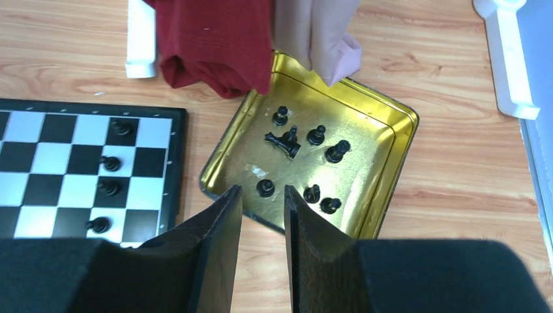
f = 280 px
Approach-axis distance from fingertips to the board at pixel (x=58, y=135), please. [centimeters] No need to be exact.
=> 12 cm
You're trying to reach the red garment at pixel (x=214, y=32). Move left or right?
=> Left
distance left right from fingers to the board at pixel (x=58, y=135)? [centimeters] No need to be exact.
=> Left: 21 cm
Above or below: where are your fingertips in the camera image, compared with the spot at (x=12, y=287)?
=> Above
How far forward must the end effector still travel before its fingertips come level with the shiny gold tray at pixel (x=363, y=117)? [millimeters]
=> 172 mm
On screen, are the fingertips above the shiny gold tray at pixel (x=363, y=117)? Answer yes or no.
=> No
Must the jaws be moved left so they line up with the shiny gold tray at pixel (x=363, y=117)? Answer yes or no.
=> No
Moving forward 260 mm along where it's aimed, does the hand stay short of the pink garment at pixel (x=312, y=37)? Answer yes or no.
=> No
